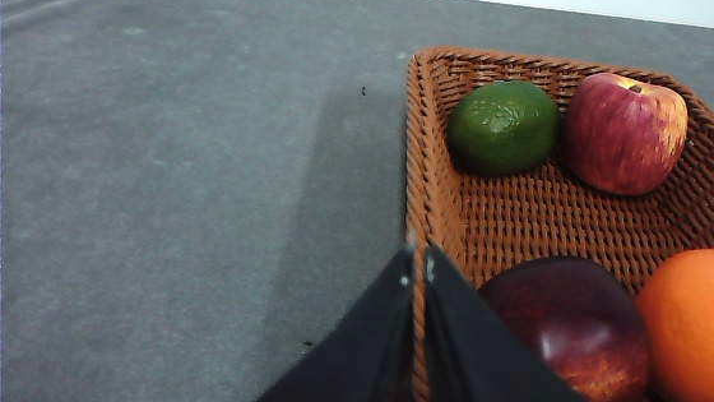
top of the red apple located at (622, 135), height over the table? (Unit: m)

0.081 m

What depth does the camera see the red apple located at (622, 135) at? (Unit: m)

0.335 m

